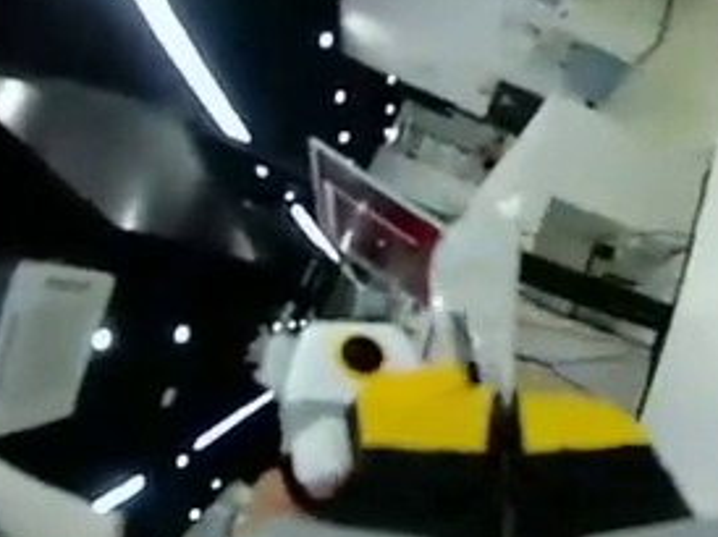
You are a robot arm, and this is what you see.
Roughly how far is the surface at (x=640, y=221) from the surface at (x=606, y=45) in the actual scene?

Measured point to point, the surface at (x=640, y=221) and the surface at (x=606, y=45) are 1.97 meters apart.

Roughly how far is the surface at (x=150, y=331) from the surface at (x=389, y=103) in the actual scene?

Measured point to point, the surface at (x=150, y=331) and the surface at (x=389, y=103) are 3.06 meters apart.

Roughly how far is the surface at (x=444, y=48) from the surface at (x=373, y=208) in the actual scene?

Measured point to point, the surface at (x=444, y=48) and the surface at (x=373, y=208) are 3.96 meters apart.

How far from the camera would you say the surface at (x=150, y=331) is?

From where the picture was taken, the surface at (x=150, y=331) is about 4.35 meters away.

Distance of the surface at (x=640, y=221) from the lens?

From the lens, the surface at (x=640, y=221) is about 1.86 meters away.

